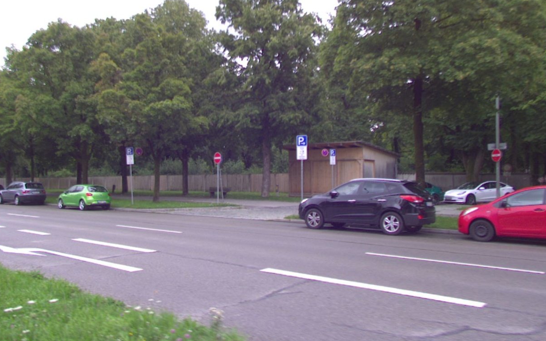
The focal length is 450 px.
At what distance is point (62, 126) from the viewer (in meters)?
29.0

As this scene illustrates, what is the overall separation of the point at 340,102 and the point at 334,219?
26439 millimetres

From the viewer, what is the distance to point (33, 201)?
29.2 metres

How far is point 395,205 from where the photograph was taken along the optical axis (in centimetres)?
1365

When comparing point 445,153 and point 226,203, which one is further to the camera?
point 445,153

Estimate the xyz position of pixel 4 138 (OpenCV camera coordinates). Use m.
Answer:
(-20.55, -2.36, 32.78)

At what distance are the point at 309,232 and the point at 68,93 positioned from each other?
21108mm

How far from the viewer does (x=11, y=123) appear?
3363 centimetres

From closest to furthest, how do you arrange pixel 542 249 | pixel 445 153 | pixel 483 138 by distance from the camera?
1. pixel 542 249
2. pixel 483 138
3. pixel 445 153

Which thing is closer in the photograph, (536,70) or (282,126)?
(536,70)

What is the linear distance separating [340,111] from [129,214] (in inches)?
911

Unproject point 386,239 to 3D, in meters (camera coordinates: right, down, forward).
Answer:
(3.01, 1.82, 12.43)

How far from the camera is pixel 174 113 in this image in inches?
930

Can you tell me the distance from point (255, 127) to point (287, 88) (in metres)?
3.43

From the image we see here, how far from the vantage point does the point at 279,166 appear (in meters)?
43.8

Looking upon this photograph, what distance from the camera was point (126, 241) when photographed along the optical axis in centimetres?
1068

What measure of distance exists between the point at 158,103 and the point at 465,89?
49.7 ft

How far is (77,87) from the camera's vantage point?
92.4 ft

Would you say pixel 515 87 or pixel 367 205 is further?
pixel 515 87

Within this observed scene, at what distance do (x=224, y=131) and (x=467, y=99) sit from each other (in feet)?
64.4

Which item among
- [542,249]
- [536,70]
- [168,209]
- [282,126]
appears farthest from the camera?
[282,126]

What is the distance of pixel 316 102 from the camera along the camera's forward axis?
95.5 feet

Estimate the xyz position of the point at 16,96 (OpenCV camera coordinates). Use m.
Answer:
(-16.97, -4.78, 28.39)
